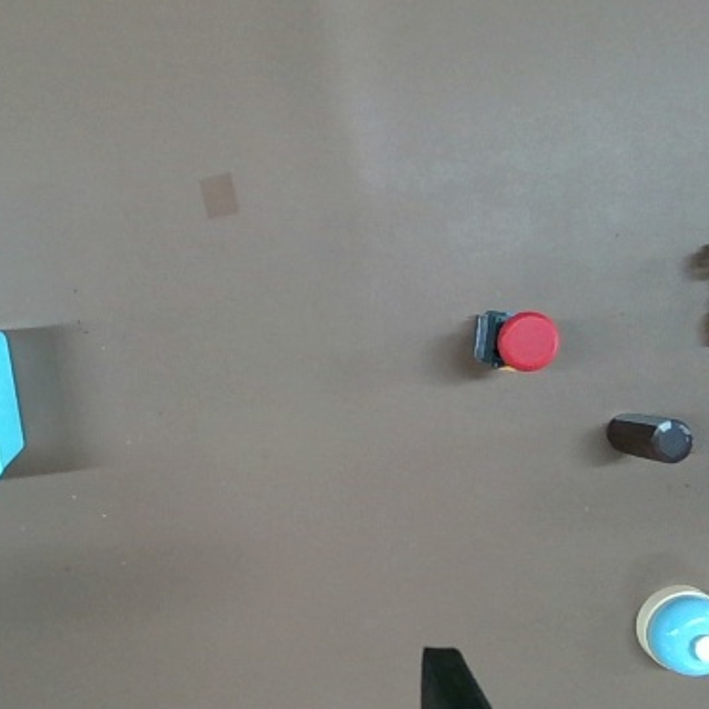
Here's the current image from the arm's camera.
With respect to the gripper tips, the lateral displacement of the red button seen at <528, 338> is 18.6 centimetres to the right.
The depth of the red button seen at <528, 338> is 47.2 centimetres.
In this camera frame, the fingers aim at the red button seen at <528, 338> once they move up.
